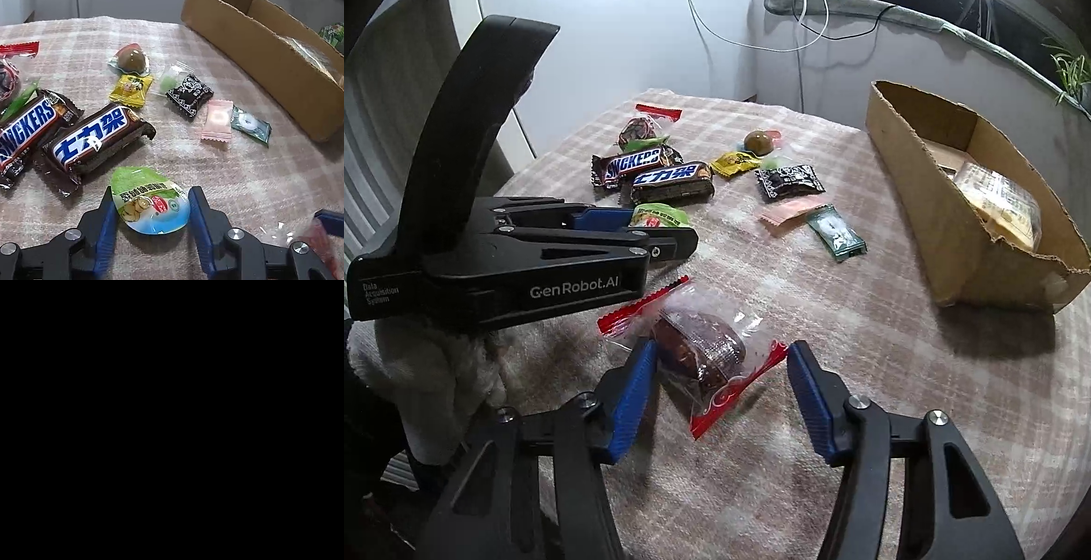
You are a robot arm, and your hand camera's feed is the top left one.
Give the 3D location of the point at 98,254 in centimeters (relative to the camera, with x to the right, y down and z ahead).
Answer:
(-2.6, 4.2, 7.0)

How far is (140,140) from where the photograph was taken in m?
0.15

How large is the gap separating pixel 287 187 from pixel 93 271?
0.15m

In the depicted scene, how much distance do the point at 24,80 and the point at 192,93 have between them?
0.488ft

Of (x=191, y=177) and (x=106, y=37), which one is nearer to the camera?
(x=191, y=177)

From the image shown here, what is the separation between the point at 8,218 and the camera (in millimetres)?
94

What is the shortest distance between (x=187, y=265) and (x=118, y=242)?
0.04m

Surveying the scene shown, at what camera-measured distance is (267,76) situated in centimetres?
21.3

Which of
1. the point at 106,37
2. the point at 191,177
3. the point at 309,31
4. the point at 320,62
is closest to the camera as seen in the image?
the point at 191,177

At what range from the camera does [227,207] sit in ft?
0.44

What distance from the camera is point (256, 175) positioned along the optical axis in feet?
0.51

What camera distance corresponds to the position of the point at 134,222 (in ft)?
0.33

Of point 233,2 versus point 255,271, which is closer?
point 255,271

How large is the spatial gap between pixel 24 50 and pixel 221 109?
17.3cm

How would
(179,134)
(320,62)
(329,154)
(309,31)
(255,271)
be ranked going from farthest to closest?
1. (309,31)
2. (320,62)
3. (329,154)
4. (179,134)
5. (255,271)

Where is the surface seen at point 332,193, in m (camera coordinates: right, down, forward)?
(0.149, 0.049, 0.161)

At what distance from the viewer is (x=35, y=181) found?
113 millimetres

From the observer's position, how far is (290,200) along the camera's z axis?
0.15 metres

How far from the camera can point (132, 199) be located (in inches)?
4.08

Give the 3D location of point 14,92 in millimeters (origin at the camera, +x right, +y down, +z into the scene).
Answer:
(-113, -34, 129)

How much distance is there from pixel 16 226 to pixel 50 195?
2.9 centimetres

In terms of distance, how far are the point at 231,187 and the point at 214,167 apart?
1.8 cm

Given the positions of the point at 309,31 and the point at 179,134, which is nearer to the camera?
the point at 179,134
